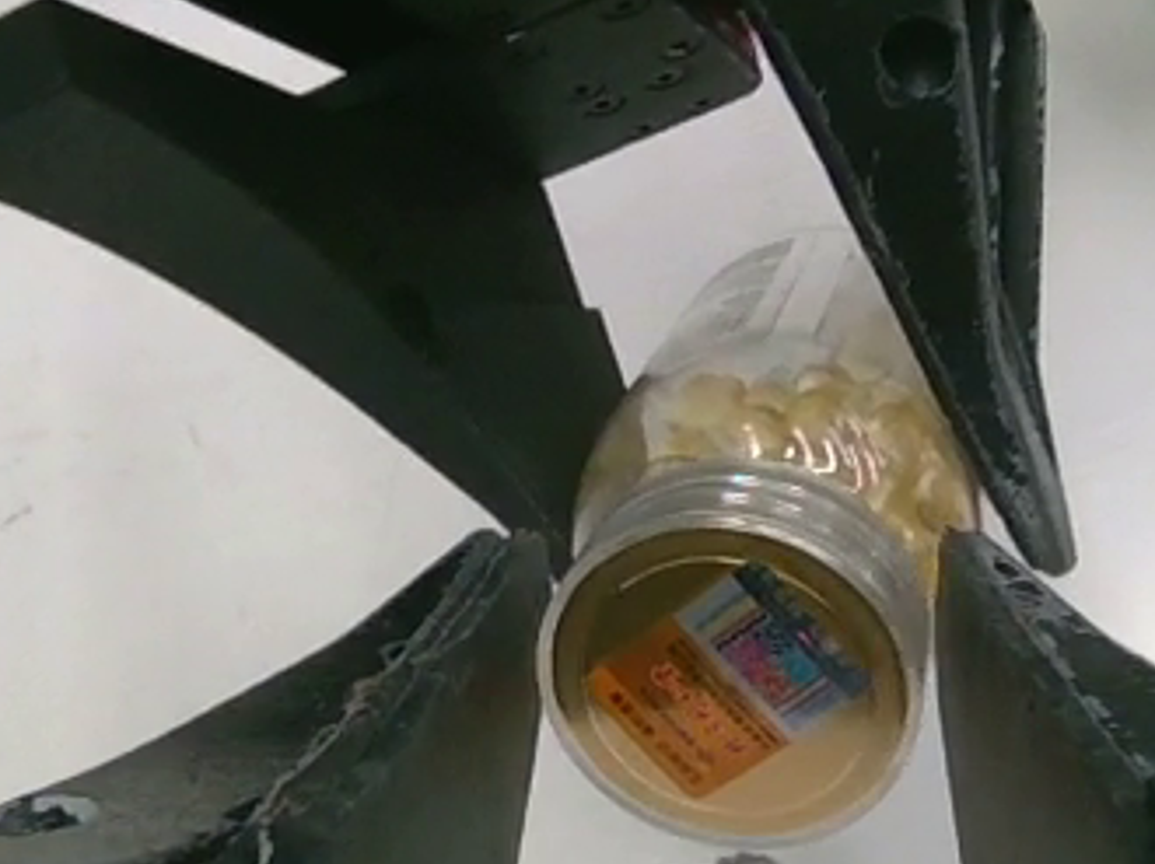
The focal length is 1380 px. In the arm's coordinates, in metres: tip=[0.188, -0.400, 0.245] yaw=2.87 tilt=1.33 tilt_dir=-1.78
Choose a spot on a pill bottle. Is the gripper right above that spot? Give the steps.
Pill bottle: pixel (778, 484)
Going straight down, the gripper lands at: (737, 567)
Offset right in the picture ~ 0.007 m
Offset up in the picture ~ 0.005 m
Picture right, in the arm's axes = (cos(yaw), sin(yaw)) = (cos(2.87), sin(2.87)) = (-0.963, 0.268)
Picture up, in the arm's axes = (-sin(yaw), cos(yaw)) = (-0.268, -0.963)
Move = offset right * picture right + offset up * picture up = 0.007 * (-0.963, 0.268) + 0.005 * (-0.268, -0.963) = (-0.008, -0.003) m
Goal = tip + move = (0.188, -0.400) + (-0.008, -0.003) = (0.180, -0.403) m
Distance to move = sqrt((-0.008)**2 + (-0.003)**2) = 0.009 m
Lined up (within 0.02 m)? 0.009 < 0.02, so yes
